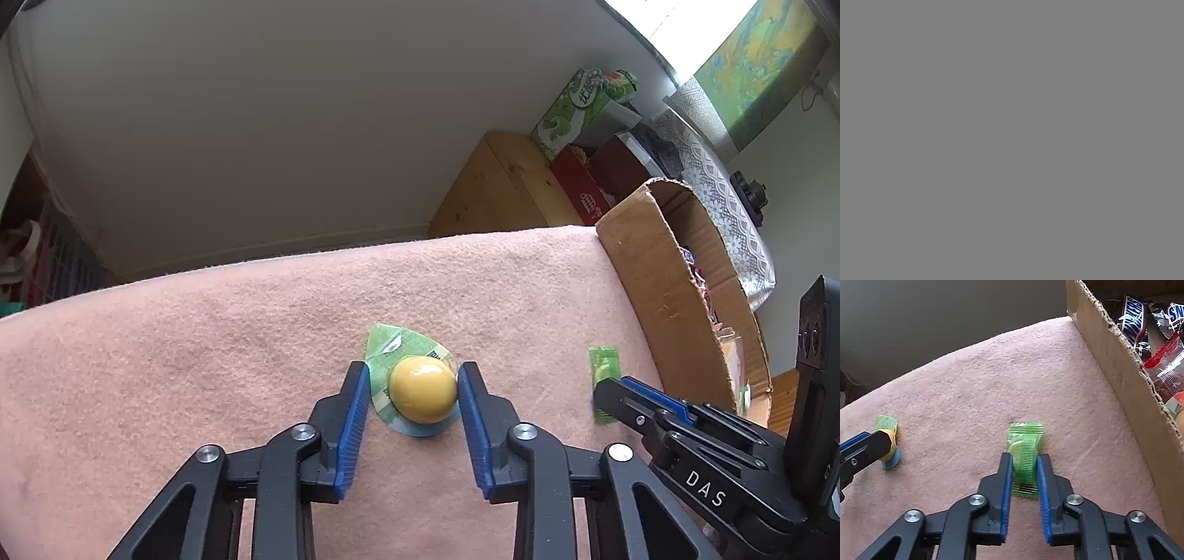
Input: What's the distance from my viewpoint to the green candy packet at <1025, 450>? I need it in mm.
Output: 127 millimeters.
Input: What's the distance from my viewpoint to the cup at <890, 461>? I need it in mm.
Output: 153 millimeters.
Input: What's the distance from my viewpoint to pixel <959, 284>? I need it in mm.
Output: 491 millimeters.
